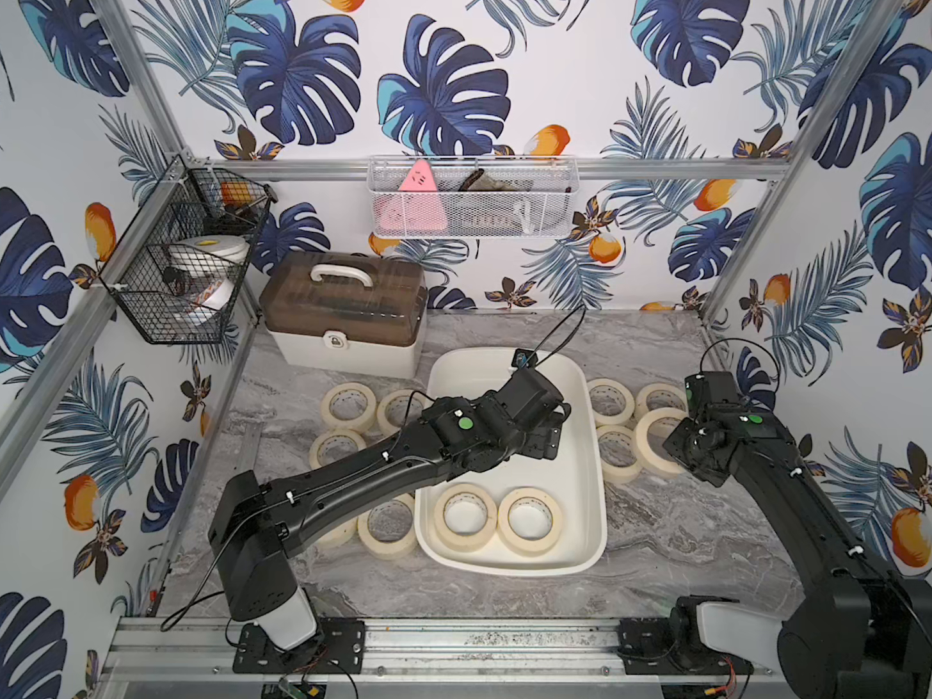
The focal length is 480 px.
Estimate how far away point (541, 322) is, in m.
1.22
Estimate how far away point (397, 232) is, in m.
0.93
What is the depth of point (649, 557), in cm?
85.4
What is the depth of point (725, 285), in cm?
116.5
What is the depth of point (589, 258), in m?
1.14
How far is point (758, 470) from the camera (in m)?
0.54
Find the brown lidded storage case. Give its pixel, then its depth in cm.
(365, 316), 100.9 cm
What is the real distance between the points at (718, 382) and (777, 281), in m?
0.52
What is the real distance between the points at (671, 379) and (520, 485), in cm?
45.6
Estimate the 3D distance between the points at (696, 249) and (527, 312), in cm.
41.9
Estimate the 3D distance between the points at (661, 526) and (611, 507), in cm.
9.2
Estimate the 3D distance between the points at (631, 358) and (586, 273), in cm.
23.5
